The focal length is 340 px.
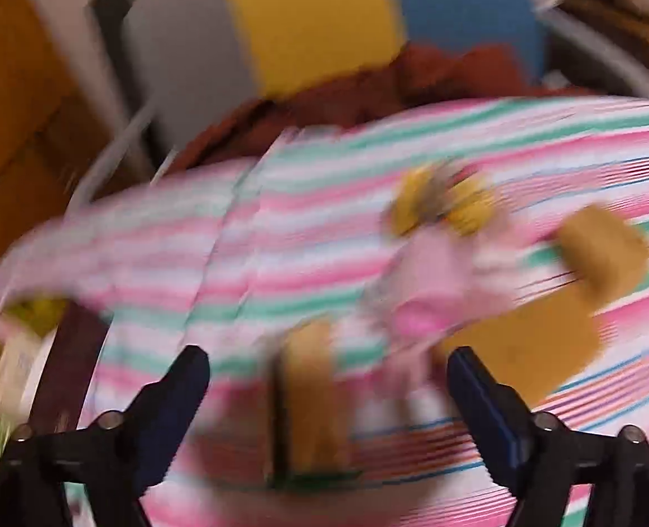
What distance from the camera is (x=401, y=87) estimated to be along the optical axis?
0.560 metres

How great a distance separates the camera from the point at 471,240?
188mm

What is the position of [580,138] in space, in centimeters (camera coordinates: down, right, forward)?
(-12.4, 25.8, 25.8)

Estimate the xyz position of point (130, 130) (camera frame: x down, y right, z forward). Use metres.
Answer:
(-0.375, -0.553, 0.810)

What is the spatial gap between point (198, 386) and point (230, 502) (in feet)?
0.420

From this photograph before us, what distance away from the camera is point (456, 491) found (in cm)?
14.3

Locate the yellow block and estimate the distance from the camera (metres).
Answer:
(524, 349), 0.136 metres

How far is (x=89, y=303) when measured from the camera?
1.088 feet

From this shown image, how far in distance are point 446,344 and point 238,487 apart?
149mm

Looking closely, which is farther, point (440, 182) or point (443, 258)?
point (440, 182)

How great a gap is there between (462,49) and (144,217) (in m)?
0.762

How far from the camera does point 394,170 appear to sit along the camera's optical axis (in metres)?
0.307

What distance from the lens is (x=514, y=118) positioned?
293 millimetres

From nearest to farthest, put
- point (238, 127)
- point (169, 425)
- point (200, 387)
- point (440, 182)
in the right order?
point (169, 425), point (200, 387), point (440, 182), point (238, 127)

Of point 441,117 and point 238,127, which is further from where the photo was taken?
point 238,127

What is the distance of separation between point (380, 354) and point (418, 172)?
12.8 cm

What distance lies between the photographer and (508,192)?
0.255m

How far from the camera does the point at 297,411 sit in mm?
182

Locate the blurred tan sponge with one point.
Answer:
(312, 393)
